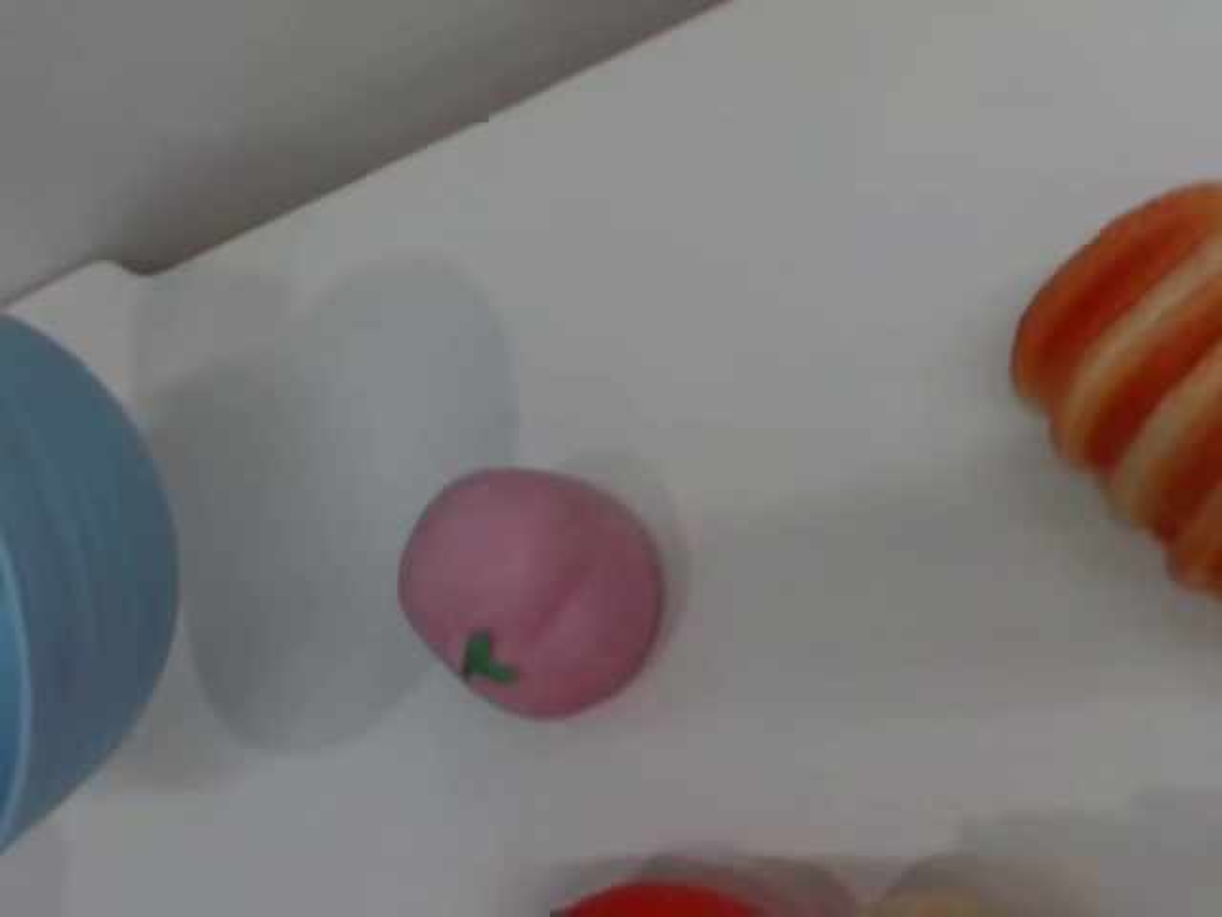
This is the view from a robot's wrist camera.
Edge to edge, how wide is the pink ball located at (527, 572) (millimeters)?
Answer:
Approximately 63 millimeters.
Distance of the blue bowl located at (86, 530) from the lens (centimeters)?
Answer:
Roughly 25.0 centimeters from the viewpoint.
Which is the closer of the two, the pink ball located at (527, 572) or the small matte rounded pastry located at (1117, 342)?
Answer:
The small matte rounded pastry, by the look of it.
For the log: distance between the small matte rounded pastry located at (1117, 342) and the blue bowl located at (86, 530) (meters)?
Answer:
Roughly 0.210 meters.
